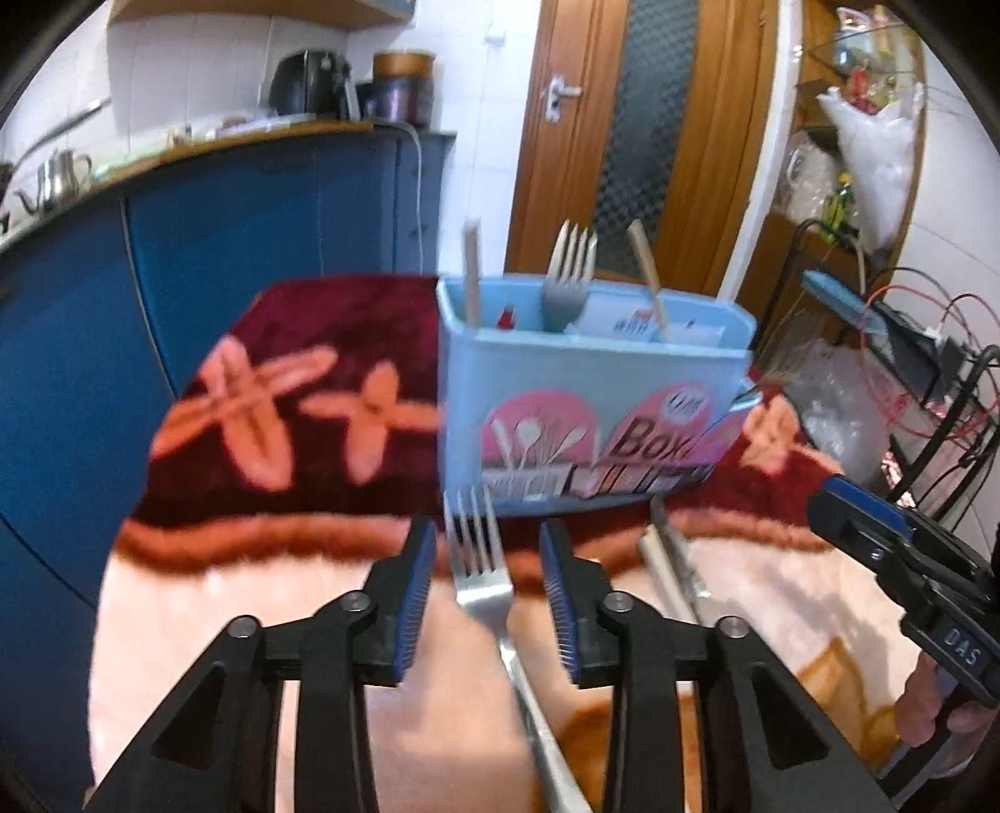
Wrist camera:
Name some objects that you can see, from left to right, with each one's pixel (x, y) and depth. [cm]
1. blue kitchen cabinet: [208, 234]; 44.6 cm
2. blue kitchen cabinet: [356, 176]; 77.8 cm
3. blue kitchen cabinet: [416, 245]; 126.8 cm
4. silver fork: [483, 583]; 16.2 cm
5. silver fork: [571, 269]; 18.2 cm
6. light blue cutlery box: [611, 412]; 16.1 cm
7. wooden chopstick: [642, 251]; 18.0 cm

